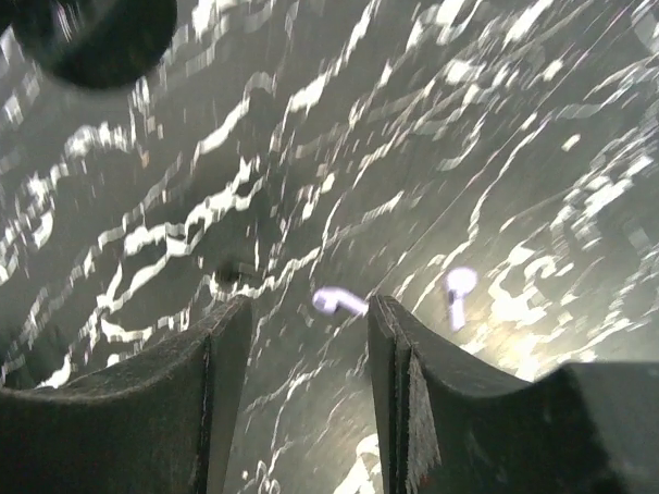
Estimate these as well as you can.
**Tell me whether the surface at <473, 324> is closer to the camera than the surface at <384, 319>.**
No.

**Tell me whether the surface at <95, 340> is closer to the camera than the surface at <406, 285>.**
No.

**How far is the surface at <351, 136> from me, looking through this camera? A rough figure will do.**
About 29 cm.

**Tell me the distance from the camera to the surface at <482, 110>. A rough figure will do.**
About 27 cm.

